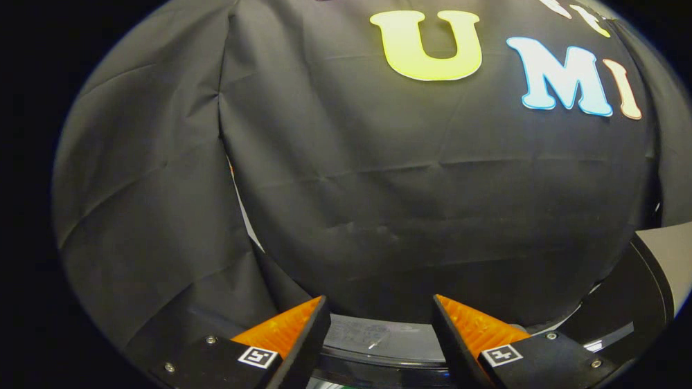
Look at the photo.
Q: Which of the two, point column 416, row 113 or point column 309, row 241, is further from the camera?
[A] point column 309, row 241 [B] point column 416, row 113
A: [A] point column 309, row 241
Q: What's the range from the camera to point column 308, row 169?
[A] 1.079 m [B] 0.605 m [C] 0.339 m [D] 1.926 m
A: [B] 0.605 m
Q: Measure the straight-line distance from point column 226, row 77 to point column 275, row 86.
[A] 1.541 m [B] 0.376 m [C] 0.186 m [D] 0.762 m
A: [C] 0.186 m
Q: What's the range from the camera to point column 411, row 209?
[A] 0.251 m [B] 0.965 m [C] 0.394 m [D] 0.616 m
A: [D] 0.616 m
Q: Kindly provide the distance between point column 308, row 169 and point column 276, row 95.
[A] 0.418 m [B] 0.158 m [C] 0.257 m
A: [C] 0.257 m
